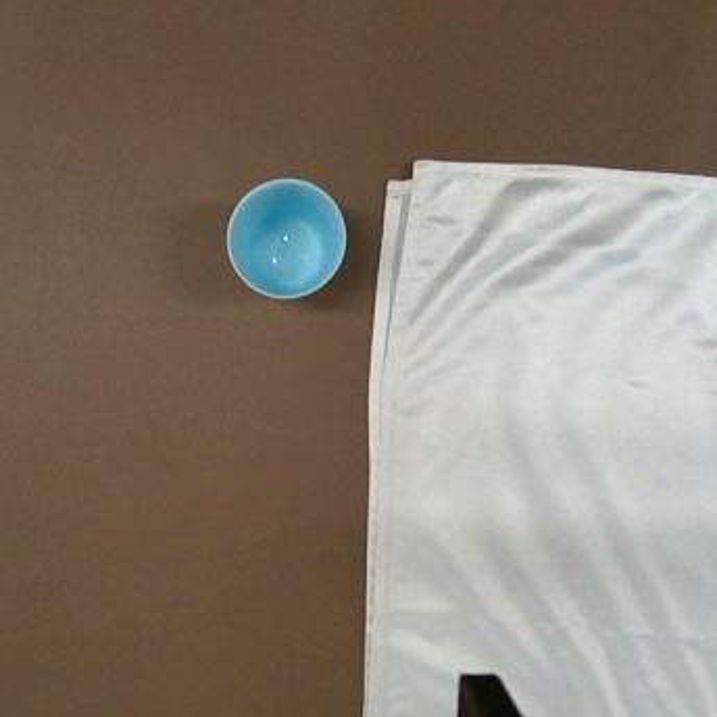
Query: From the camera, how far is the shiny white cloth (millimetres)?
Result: 601
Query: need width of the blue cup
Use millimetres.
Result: 80
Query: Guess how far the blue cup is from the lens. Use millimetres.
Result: 594
